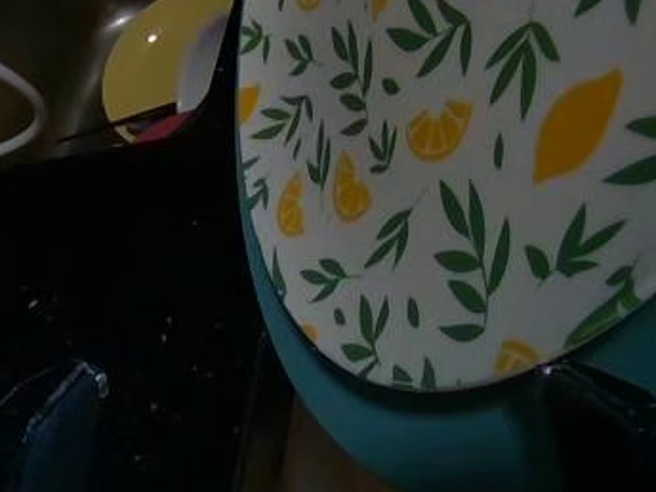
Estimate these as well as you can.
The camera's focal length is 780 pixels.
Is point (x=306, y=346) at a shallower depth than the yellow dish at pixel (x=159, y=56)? Yes.
